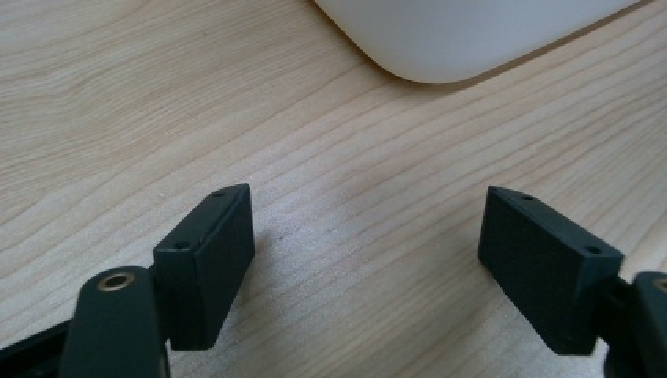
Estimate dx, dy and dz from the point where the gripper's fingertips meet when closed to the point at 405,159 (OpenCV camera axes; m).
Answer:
(0.016, -0.018, 0.009)

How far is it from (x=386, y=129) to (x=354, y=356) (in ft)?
0.258

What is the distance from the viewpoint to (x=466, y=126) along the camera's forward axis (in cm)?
13.1

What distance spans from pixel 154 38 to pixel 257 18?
0.154 ft

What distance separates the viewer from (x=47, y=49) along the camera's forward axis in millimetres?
149

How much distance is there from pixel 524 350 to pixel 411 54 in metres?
0.099

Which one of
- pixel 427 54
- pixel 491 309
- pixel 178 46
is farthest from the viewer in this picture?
pixel 178 46

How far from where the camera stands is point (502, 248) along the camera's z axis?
8.2 centimetres

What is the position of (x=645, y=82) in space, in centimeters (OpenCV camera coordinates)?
(13.0, -4.5, 14.2)

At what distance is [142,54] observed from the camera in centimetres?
14.8

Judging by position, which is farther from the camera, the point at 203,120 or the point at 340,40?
the point at 340,40

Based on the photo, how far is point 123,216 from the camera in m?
0.111

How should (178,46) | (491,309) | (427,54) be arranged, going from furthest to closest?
1. (178,46)
2. (427,54)
3. (491,309)

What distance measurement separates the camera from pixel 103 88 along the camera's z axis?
138 mm

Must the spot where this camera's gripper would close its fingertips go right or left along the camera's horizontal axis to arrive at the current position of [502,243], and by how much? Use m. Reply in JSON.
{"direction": "right", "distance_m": 0.031}

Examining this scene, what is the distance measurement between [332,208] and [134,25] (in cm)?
13.1

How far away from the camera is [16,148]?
0.123 metres

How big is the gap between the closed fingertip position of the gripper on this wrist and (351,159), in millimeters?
20

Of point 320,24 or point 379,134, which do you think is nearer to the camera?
point 379,134

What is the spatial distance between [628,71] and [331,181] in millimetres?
138

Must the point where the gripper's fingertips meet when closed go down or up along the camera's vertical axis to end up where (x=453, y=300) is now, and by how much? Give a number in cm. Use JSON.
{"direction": "down", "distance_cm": 2.5}

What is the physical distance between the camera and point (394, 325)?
0.096m

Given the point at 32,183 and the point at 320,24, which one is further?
the point at 320,24

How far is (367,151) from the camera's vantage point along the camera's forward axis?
0.409ft

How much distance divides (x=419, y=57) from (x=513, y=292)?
0.083m

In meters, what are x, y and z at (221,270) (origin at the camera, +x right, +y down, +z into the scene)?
(-0.024, 0.017, 0.073)

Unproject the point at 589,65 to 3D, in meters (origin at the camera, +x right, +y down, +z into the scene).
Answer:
(0.111, -0.054, 0.147)
